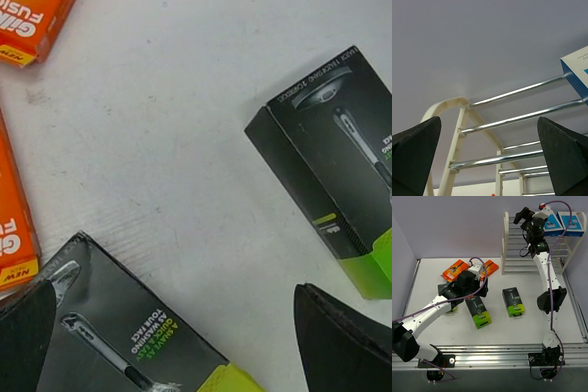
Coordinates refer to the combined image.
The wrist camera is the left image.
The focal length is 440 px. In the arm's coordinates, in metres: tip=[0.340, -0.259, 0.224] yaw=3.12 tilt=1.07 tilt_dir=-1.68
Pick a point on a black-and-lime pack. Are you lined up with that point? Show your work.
Black-and-lime pack: pixel (154, 380)
Where the gripper would land if it went straight down: (148, 302)
Error right in the image ≈ 0.005 m
Error up in the image ≈ -0.051 m
Image right, in the arm's axes = (cos(yaw), sin(yaw)) = (cos(3.12), sin(3.12)) = (-1.000, 0.022)
Image up, in the arm's axes = (-sin(yaw), cos(yaw)) = (-0.022, -1.000)
Move = error right × image right + error up × image up = 0.005 × (-1.000, 0.022) + (-0.051) × (-0.022, -1.000) = (-0.004, 0.051) m
Goal = tip + move = (0.340, -0.259) + (-0.004, 0.051) = (0.336, -0.208) m
Length of the move = √((-0.004)² + 0.051²) = 0.051 m
Lined up (within 0.02 m)? 0.051 ≥ 0.02, so no
